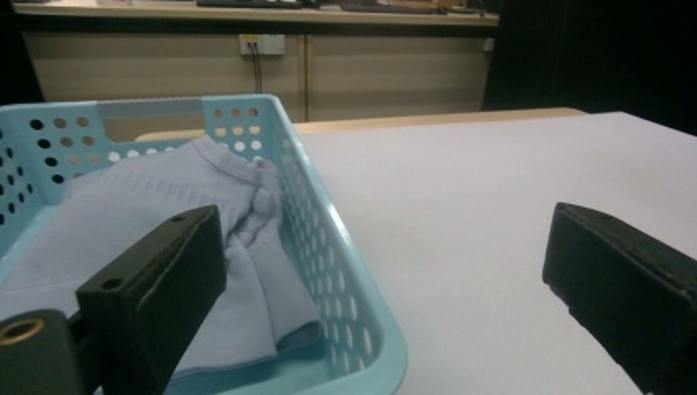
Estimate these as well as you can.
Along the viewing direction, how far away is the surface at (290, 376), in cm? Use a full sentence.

Seen from the camera, the surface at (290, 376) lies at a depth of 18.4 cm.

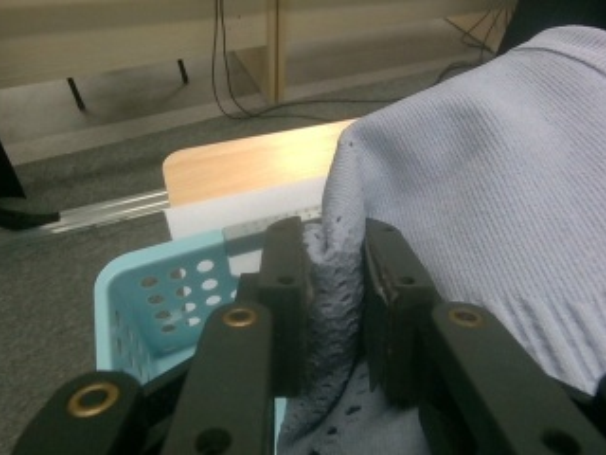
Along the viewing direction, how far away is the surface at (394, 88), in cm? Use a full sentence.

Seen from the camera, the surface at (394, 88) lies at a depth of 169.2 cm.

